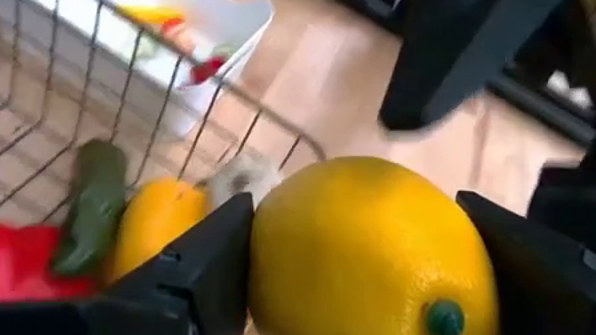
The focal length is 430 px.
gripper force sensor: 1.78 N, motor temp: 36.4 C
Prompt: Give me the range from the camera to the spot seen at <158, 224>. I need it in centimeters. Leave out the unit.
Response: 25.6

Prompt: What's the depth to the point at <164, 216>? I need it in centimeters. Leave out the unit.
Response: 26.0

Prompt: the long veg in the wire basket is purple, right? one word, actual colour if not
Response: Green.

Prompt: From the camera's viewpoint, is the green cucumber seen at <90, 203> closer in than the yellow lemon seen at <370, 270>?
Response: No.

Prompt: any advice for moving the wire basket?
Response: Hold it firmly by the rim and keep it level so the contents don't tip out.

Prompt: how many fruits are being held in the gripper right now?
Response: The gripper is holding one fruit.

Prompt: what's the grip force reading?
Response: The gripper force sensor reads 1.78 N.

